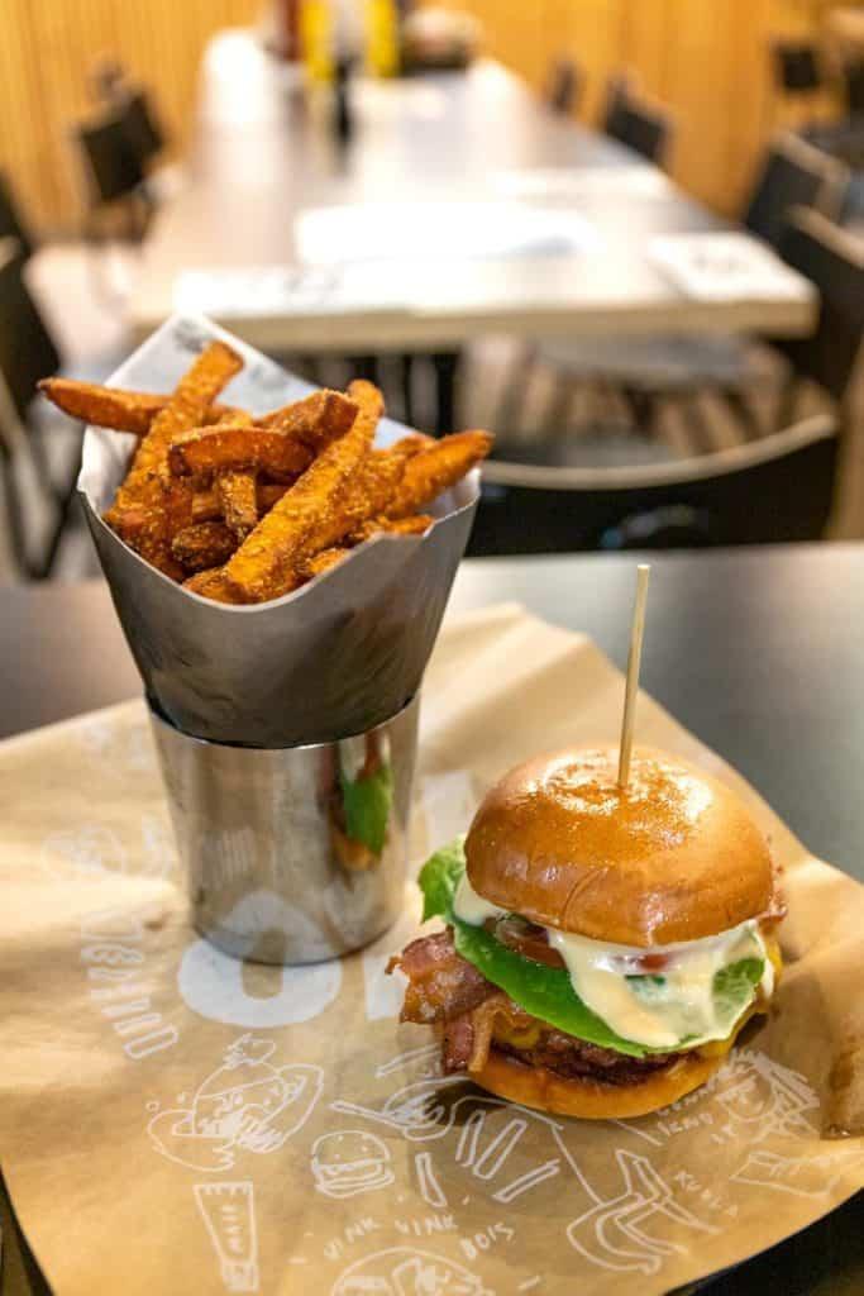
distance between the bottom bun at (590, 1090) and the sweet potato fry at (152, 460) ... 0.234 m
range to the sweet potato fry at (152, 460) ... 0.624 m
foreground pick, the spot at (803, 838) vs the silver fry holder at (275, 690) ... the silver fry holder at (275, 690)
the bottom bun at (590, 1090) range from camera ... 0.584 m
